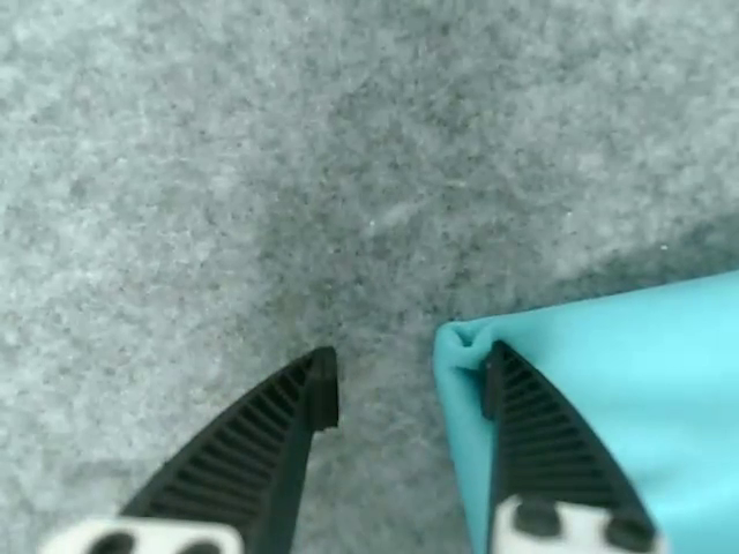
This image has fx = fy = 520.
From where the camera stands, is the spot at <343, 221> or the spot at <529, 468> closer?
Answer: spot at <529, 468>
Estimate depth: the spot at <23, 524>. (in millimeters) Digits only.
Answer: 129
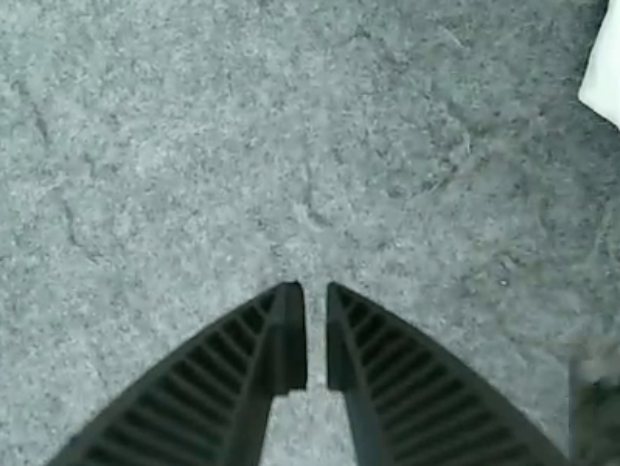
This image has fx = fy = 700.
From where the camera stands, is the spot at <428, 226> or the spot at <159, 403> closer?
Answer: spot at <159, 403>
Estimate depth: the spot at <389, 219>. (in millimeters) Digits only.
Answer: 254
